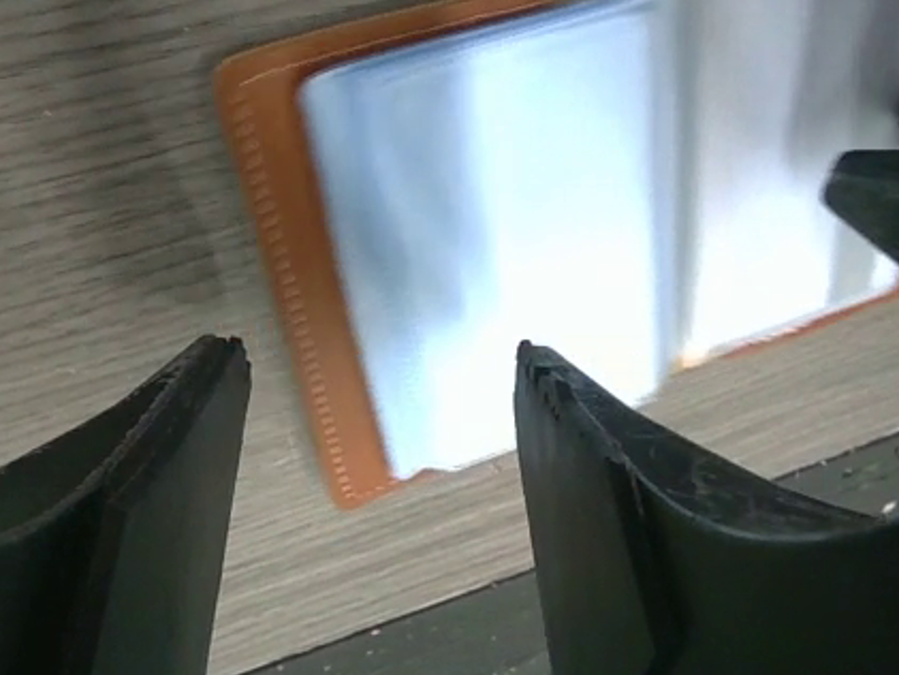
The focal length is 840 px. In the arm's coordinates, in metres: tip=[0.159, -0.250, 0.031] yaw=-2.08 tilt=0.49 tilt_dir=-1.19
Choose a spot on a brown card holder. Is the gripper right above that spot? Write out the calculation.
Brown card holder: at (257, 82)
Going straight down, the gripper lands at: (349, 311)
Error right in the picture ≈ -0.015 m
Error up in the picture ≈ 0.047 m
Picture right, in the arm's axes = (cos(yaw), sin(yaw)) = (cos(-2.08), sin(-2.08)) = (-0.487, -0.873)
Picture up, in the arm's axes = (-sin(yaw), cos(yaw)) = (0.873, -0.487)
Move = error right * picture right + error up * picture up = -0.015 * (-0.487, -0.873) + 0.047 * (0.873, -0.487) = (0.048, -0.010) m
New position = tip + move = (0.159, -0.250) + (0.048, -0.010) = (0.207, -0.260) m
Length of the move = sqrt(0.048^2 + (-0.010)^2) = 0.049 m
Lined up (within 0.02 m)? 0.049 >= 0.02, so no
